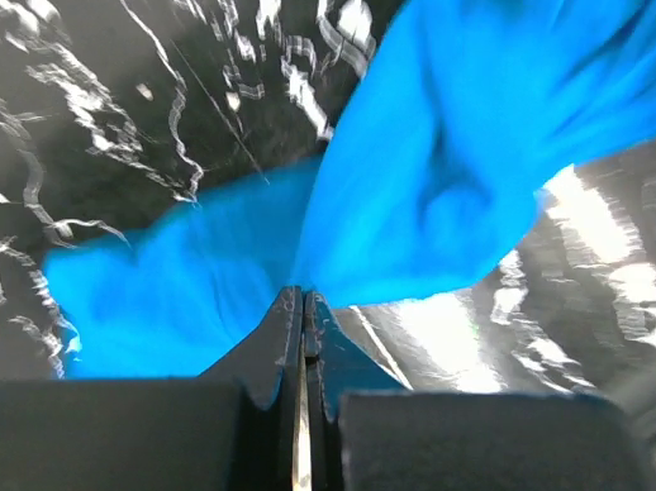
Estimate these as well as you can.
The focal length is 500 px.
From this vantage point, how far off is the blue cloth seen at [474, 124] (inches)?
Roughly 10.1 inches.

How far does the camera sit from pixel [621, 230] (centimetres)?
I'd say 28.3 centimetres.

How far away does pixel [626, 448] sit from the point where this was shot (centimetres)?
Somewhere near 3.3 centimetres.

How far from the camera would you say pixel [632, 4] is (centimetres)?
Maybe 24.4 centimetres.

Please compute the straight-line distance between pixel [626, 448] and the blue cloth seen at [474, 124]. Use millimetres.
Roughly 242 millimetres in a straight line.

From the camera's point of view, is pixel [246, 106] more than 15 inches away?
No.

